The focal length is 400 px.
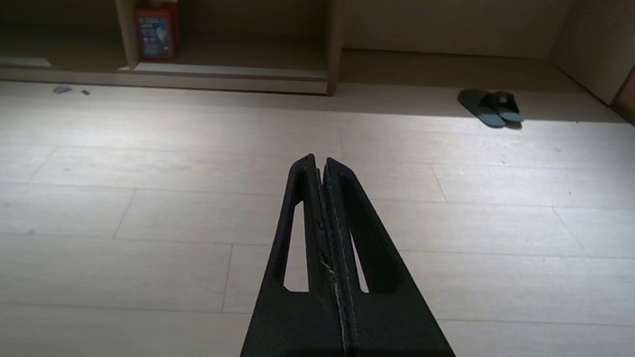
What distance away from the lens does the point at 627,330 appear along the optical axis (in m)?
0.890

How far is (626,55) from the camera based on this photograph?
1675mm

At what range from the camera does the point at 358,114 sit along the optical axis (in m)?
1.535

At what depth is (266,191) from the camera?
1.135 m

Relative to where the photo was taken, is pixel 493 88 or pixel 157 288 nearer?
pixel 157 288

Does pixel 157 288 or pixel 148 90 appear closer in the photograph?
pixel 157 288

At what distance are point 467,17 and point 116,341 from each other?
201.3 cm

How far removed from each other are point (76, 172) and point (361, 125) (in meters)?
0.957

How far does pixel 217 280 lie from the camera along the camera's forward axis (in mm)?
880

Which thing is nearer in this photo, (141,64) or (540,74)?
(141,64)

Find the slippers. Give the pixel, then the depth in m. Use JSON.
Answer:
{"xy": [491, 108], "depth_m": 1.630}

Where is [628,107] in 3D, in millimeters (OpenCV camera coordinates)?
(1244, -285, 1671)

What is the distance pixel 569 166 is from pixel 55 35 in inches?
84.81

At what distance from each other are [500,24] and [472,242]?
4.691ft

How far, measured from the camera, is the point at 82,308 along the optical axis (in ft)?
2.588

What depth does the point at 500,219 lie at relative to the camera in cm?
114.0

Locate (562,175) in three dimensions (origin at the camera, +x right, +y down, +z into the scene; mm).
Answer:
(792, -11, 1338)

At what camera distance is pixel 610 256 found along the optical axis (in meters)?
1.065
